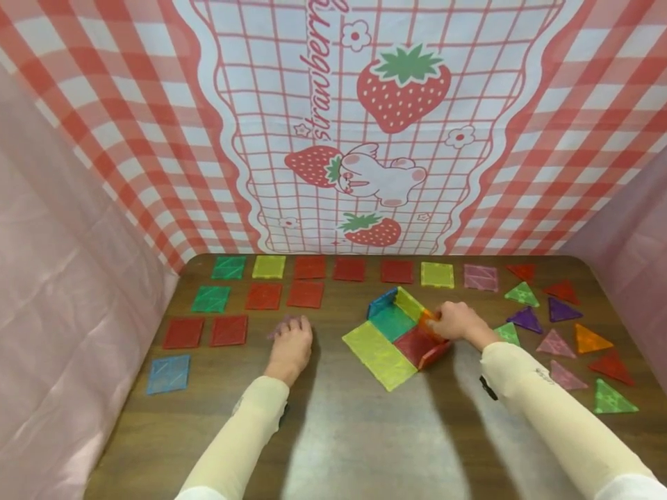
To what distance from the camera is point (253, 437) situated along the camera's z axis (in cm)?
43.8

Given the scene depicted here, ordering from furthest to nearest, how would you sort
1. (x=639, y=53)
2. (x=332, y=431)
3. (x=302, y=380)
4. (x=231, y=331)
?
(x=231, y=331), (x=302, y=380), (x=332, y=431), (x=639, y=53)

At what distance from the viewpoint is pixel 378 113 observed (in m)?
0.488

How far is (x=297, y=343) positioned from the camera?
0.603m

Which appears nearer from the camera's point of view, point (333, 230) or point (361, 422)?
point (361, 422)

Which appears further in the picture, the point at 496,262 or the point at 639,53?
the point at 496,262

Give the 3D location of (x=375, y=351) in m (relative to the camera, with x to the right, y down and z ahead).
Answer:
(0.086, 0.228, 0.686)

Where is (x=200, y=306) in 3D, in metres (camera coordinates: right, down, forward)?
(-0.301, 0.142, 0.763)

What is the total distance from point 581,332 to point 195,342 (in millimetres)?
801

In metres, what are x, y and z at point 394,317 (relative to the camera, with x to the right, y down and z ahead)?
(0.136, 0.166, 0.746)

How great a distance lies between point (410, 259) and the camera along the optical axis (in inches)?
33.38

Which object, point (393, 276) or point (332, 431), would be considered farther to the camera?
point (393, 276)

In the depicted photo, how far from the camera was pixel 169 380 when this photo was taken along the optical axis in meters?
0.652

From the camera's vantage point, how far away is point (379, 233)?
779 mm

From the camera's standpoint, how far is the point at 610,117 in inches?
20.31

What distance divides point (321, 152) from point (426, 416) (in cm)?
54.3

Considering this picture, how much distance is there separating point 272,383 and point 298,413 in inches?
6.00

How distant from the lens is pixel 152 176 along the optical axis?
25.65 inches

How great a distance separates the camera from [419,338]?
691 mm

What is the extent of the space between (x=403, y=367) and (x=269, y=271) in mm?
396

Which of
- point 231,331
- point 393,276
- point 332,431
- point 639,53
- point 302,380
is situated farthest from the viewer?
point 393,276

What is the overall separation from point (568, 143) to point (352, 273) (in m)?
0.508

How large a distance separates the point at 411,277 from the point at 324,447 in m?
0.428
